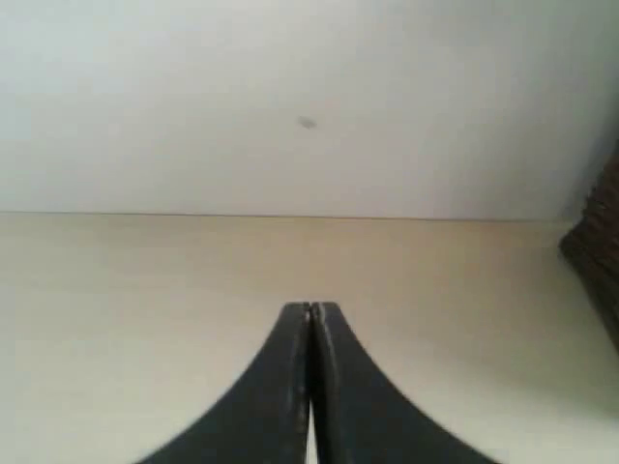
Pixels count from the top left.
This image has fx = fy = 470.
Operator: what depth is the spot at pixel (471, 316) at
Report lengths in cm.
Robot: 47.3
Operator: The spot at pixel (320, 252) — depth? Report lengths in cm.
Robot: 51.2
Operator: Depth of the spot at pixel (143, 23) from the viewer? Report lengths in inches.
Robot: 14.7
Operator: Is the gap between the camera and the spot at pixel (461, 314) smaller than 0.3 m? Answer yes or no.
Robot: No
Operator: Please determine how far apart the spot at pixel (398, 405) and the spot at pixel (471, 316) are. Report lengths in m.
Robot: 0.433
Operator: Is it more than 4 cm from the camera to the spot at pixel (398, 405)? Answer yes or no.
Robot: Yes
